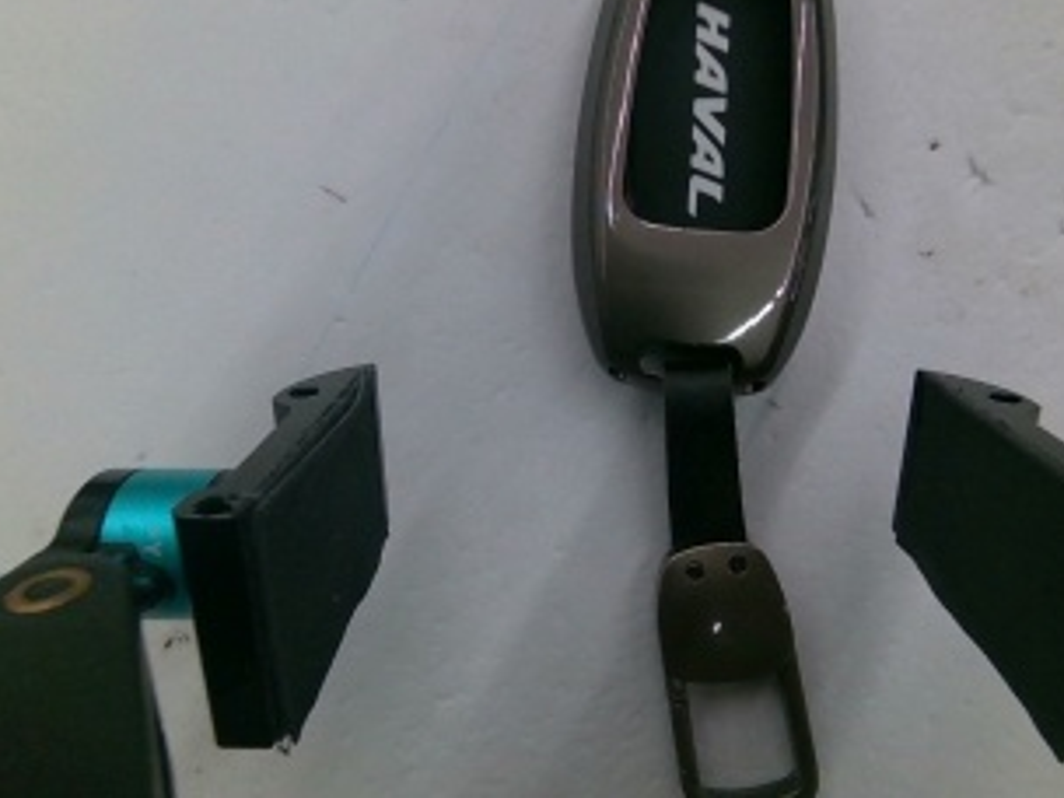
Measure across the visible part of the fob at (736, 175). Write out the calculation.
Actual span ~ 3.9 cm
Opposite edges: (575, 175), (831, 175)
Span in pixels = 831 - 575 = 256 px
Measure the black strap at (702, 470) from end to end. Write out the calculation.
Actual span ~ 2.8 cm
Opposite edges: (694, 357), (708, 539)
Span in pixels = sqrt((708 - 694)**2 + (539 - 357)**2) = 183 px
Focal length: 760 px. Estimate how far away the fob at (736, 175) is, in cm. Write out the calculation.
Distance = focal length * actual span / span in pixels = 760 * 3.9 / 256 = 11.6 cm
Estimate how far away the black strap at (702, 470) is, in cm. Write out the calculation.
Distance = focal length * actual span / span in pixels = 760 * 2.8 / 183 = 11.6 cm
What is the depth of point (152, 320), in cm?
14.0
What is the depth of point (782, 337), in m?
0.115
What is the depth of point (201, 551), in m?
0.066
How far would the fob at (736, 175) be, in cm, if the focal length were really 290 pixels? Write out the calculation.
Distance = focal length * actual span / span in pixels = 290 * 3.9 / 256 = 4.4 cm
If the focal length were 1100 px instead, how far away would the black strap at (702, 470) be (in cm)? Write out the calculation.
Distance = focal length * actual span / span in pixels = 1100 * 2.8 / 183 = 16.8 cm
